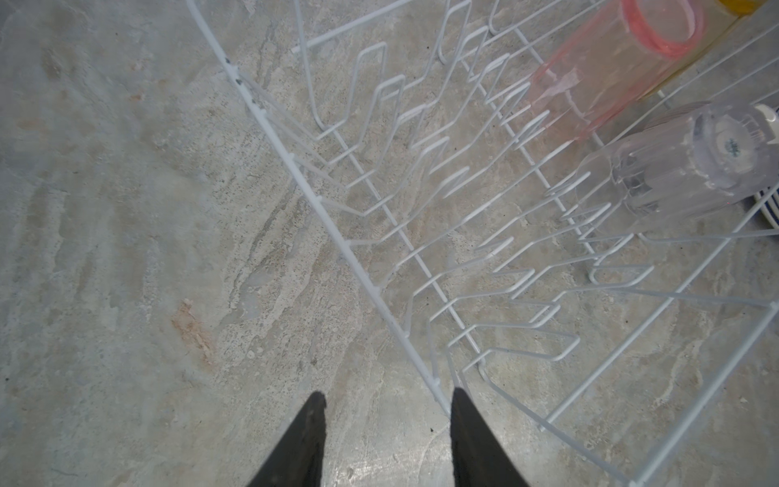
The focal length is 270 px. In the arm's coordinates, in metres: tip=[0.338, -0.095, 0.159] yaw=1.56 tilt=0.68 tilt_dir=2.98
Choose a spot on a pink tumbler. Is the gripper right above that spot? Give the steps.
Pink tumbler: pixel (618, 56)
Going straight down, the gripper lands at: (359, 350)
Error right in the picture ≈ 0.180 m
Error up in the picture ≈ 0.200 m
Picture right, in the arm's axes = (cos(yaw), sin(yaw)) = (cos(1.56), sin(1.56)) = (0.011, 1.000)
Picture up, in the arm's axes = (-sin(yaw), cos(yaw)) = (-1.000, 0.011)
Move = error right × picture right + error up × picture up = 0.180 × (0.011, 1.000) + 0.200 × (-1.000, 0.011) = (-0.198, 0.182) m
New position = tip + move = (0.338, -0.095) + (-0.198, 0.182) = (0.140, 0.087) m
Distance to move = √((-0.198)² + 0.182²) = 0.269 m
Lined up (within 0.02 m)? 0.269 ≥ 0.02, so no
